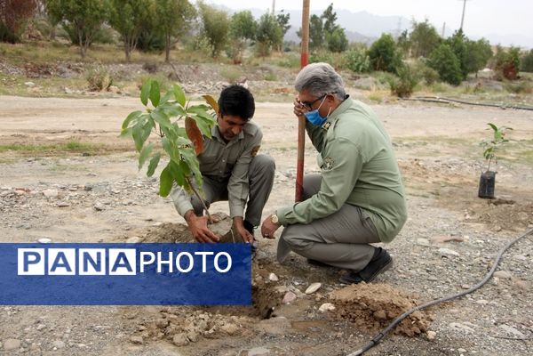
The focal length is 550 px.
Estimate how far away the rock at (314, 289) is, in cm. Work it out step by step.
Opposite edges: (305, 293), (320, 282)
True size ≈ 10.8 cm
Apparent size = √((320 - 305)² + (293 - 282)²) = 19 px
Depth = focal length × true size / apparent size = 550 × 10.8 / 19 = 312.6 cm
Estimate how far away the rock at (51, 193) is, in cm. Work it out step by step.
Opposite edges: (42, 192), (58, 192)
True size ≈ 13.7 cm
Apparent size = 58 - 42 = 16 px
Depth = focal length × true size / apparent size = 550 × 13.7 / 16 = 470.9 cm
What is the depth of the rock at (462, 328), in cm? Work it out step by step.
Opposite edges: (449, 324), (474, 331)
True size ≈ 13.3 cm
Apparent size = √((474 - 449)² + (331 - 324)²) = 26 px
Depth = focal length × true size / apparent size = 550 × 13.3 / 26 = 281.3 cm
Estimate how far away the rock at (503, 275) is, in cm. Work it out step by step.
Opposite edges: (494, 273), (511, 275)
True size ≈ 11.4 cm
Apparent size = √((511 - 494)² + (275 - 273)²) = 17 px
Depth = focal length × true size / apparent size = 550 × 11.4 / 17 = 368.8 cm
